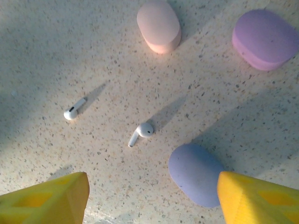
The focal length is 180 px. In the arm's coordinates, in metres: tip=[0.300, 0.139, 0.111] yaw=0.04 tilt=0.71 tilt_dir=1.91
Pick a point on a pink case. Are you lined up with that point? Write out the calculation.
Pink case: at (159, 24)
Going straight down, the gripper lands at: (173, 168)
Error right in the picture ≈ -0.009 m
Error up in the picture ≈ 0.147 m
Picture right, in the arm's axes = (cos(yaw), sin(yaw)) = (cos(0.04), sin(0.04)) = (0.999, 0.040)
Picture up, in the arm's axes = (-sin(yaw), cos(yaw)) = (-0.040, 0.999)
Move = error right * picture right + error up * picture up = -0.009 * (0.999, 0.040) + 0.147 * (-0.040, 0.999) = (-0.015, 0.146) m
Target = tip + move = (0.300, 0.139) + (-0.015, 0.146) = (0.285, 0.285) m
Length of the move = sqrt((-0.015)^2 + 0.146^2) = 0.147 m
Lined up (within 0.02 m)? 0.147 >= 0.02, so no
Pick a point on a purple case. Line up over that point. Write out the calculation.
Purple case: at (266, 38)
Going straight down, the gripper lands at: (173, 168)
Error right in the picture ≈ 0.088 m
Error up in the picture ≈ 0.114 m
Picture right, in the arm's axes = (cos(yaw), sin(yaw)) = (cos(0.04), sin(0.04)) = (0.999, 0.040)
Picture up, in the arm's axes = (-sin(yaw), cos(yaw)) = (-0.040, 0.999)
Move = error right * picture right + error up * picture up = 0.088 * (0.999, 0.040) + 0.114 * (-0.040, 0.999) = (0.083, 0.117) m
Target = tip + move = (0.300, 0.139) + (0.083, 0.117) = (0.383, 0.256) m
Length of the move = sqrt(0.083^2 + 0.117^2) = 0.143 m
Lined up before the move (within 0.02 m)? 0.143 >= 0.02, so no
